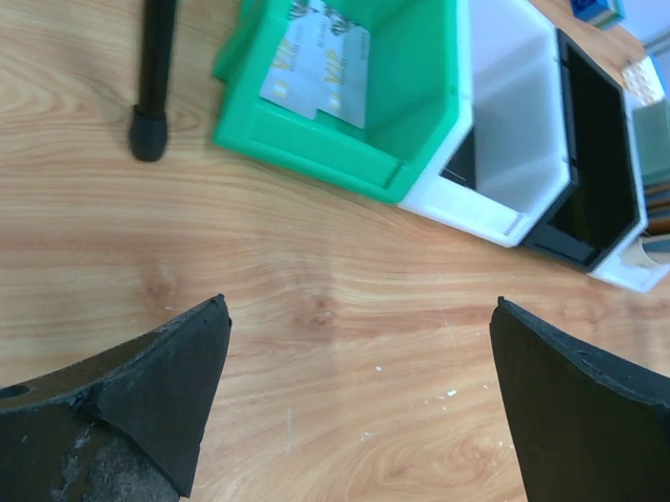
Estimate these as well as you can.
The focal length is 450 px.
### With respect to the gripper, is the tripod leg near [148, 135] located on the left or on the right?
left

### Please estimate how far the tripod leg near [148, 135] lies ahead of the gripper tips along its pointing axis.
0.097 m

